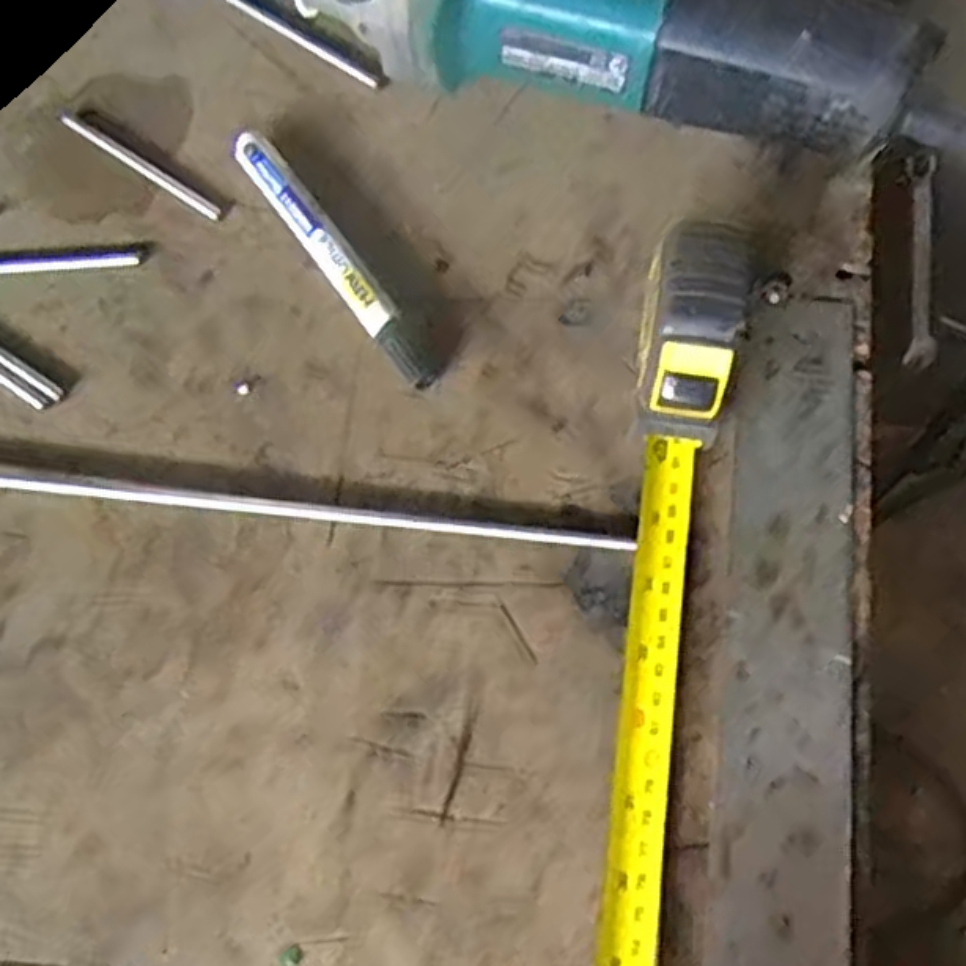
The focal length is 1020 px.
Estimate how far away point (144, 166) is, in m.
0.450
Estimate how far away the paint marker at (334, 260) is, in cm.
42.4
